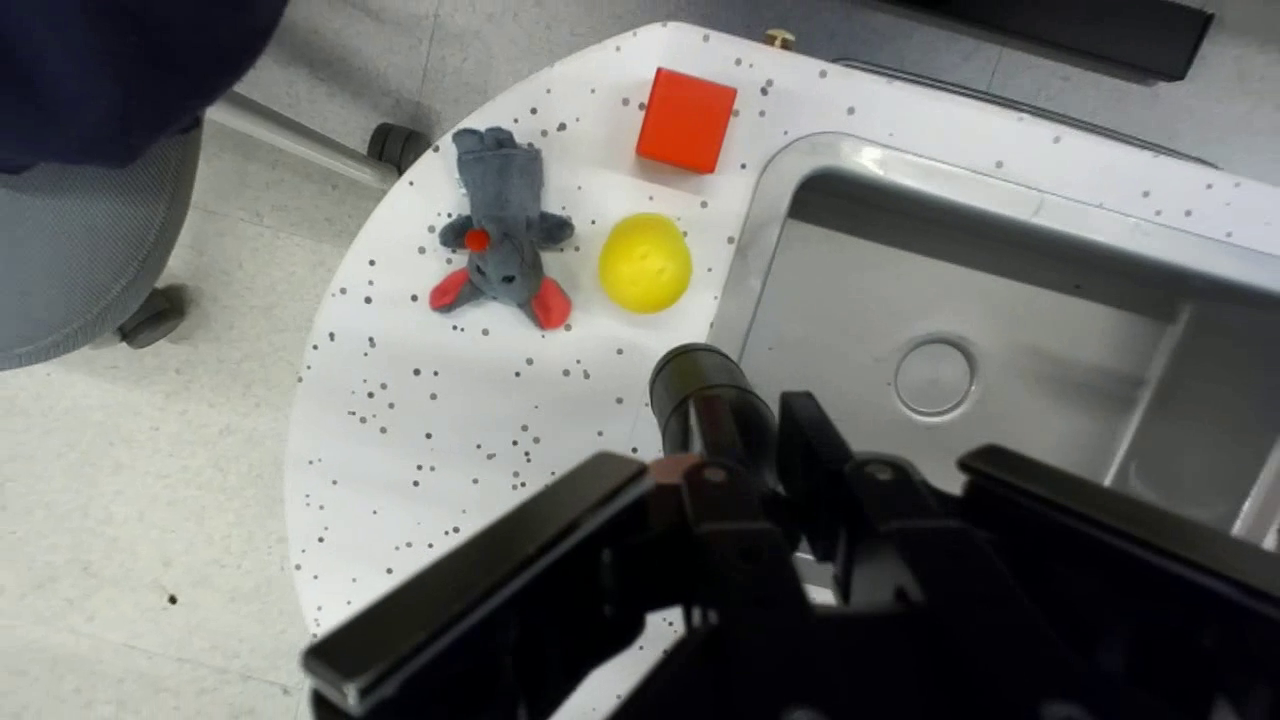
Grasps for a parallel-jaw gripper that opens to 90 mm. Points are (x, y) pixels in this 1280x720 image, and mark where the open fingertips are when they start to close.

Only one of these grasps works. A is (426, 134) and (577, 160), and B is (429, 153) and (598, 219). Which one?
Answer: A

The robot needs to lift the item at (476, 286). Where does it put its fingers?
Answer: [[441, 219], [583, 245]]

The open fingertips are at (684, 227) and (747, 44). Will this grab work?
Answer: No

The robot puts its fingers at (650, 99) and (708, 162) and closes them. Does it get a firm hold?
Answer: No

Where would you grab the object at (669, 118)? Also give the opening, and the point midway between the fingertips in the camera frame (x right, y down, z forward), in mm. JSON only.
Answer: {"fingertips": [[616, 110], [748, 147]], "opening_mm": 51, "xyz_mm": [17, -86, 273]}

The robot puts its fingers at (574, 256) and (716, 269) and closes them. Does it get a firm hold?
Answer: Yes

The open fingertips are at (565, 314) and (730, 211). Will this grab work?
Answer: Yes

